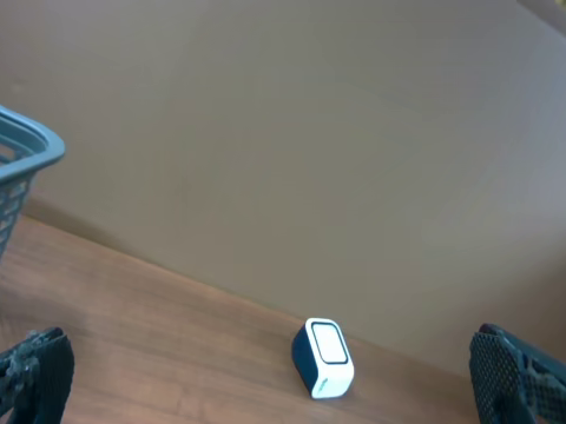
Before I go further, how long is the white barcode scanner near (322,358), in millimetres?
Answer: 144 mm
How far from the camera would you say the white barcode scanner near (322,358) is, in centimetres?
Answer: 68.3 cm
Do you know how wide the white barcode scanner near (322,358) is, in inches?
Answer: 3.9 in
